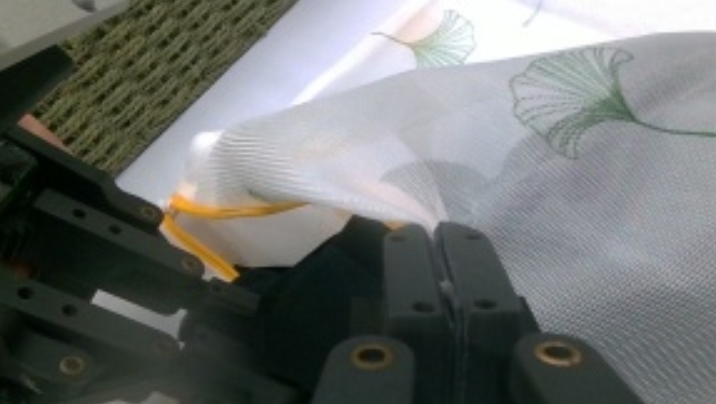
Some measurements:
Question: Is it more than 75 cm from the camera to the point at 295,3?
Options: Yes | No
Answer: No

Question: distance camera the point at 258,158
Options: 9.2 cm | 4.2 cm | 20.3 cm
Answer: 20.3 cm

Question: From the camera, how far is the point at 11,56?
Options: 6.3 cm | 4.0 cm | 9.7 cm
Answer: 9.7 cm

Question: Estimate the camera's range to the point at 684,322.
Options: 25.5 cm | 16.7 cm
Answer: 16.7 cm

Question: Compute the depth of the point at 88,83 in camera coordinates.
Options: 30.4 cm | 53.8 cm
Answer: 30.4 cm

Question: the depth at the point at 21,56?
Options: 5.4 cm | 10.0 cm
Answer: 10.0 cm

Question: What's the straight distance from the point at 88,83 over to the point at 11,56?
Options: 22.7 cm | 12.9 cm
Answer: 22.7 cm

